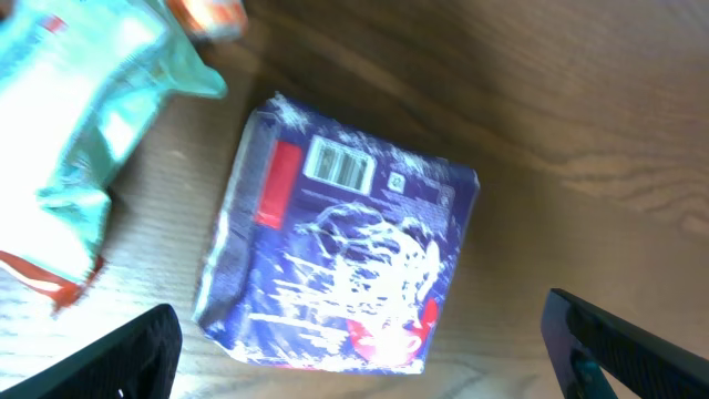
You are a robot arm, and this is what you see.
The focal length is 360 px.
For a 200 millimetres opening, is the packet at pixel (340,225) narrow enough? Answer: yes
